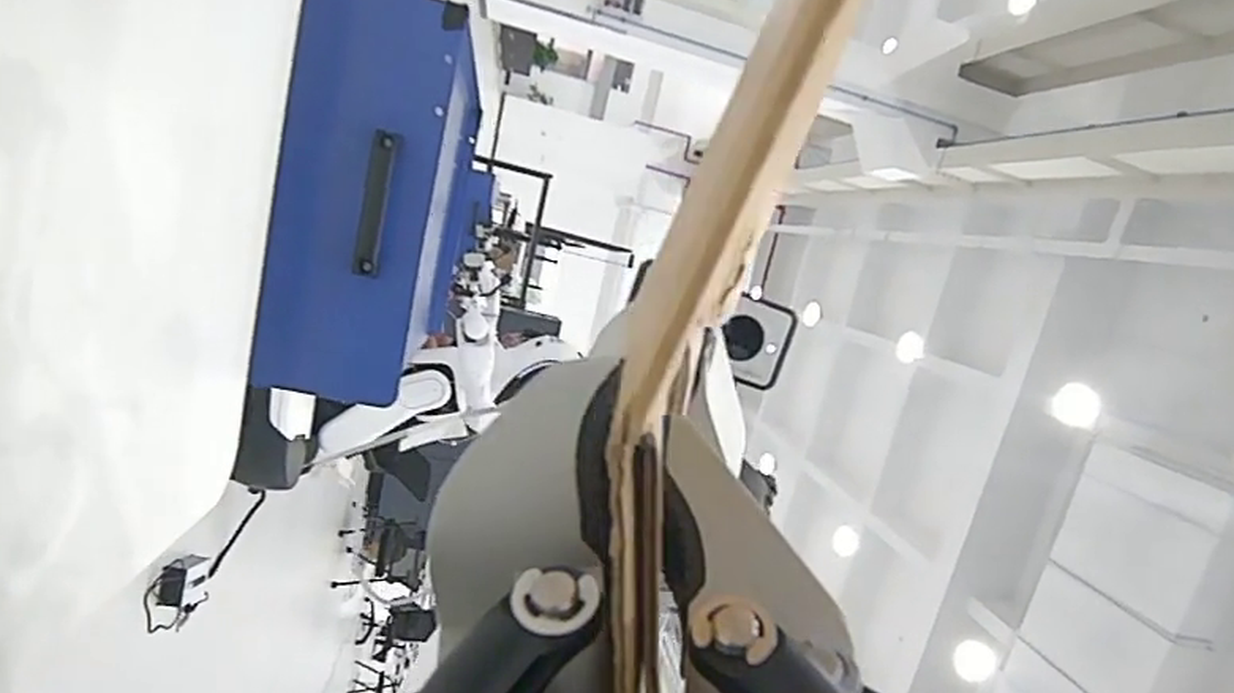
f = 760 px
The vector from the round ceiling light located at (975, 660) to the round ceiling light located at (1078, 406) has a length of 151.0 centimetres.
